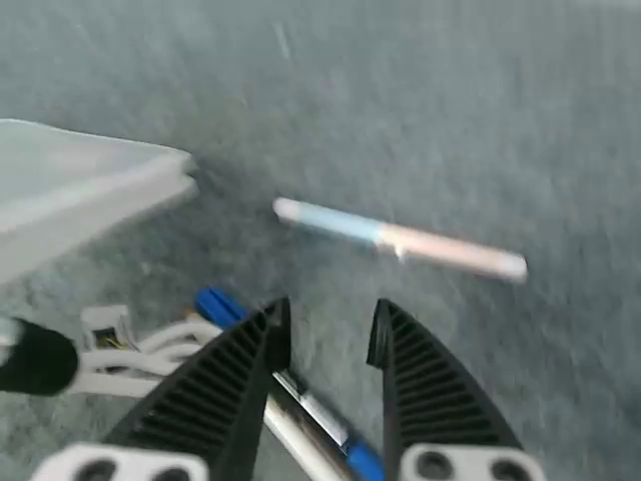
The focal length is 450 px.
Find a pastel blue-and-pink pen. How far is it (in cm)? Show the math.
Location: (401, 239)
Opposite edges: (274, 212), (527, 273)
Size in the image = sqrt((527 - 274)^2 + (273 - 212)^2) = 260 px
True size ≈ 14.9 cm
Depth = focal length * true size / size in the image = 450 * 14.9 / 260 = 25.8 cm
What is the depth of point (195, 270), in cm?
26.6
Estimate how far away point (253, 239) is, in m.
0.270
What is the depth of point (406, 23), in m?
0.328
